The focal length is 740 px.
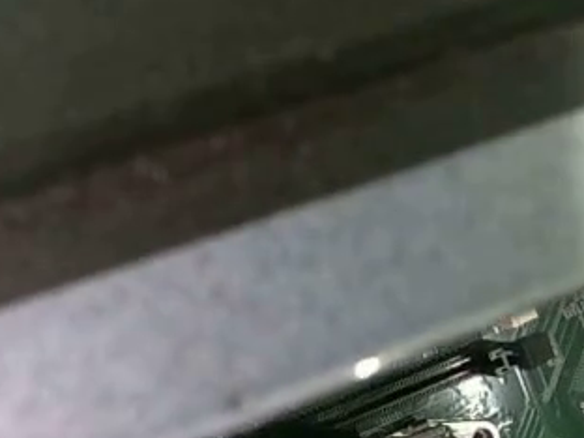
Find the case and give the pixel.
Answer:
[238, 148]

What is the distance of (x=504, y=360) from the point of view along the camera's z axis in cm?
17.5

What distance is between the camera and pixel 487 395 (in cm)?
18.8

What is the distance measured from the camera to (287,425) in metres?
0.17

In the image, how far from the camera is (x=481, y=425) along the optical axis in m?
0.19

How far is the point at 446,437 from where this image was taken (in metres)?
0.18

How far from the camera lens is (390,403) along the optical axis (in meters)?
0.18

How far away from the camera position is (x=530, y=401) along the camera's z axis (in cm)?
19.0
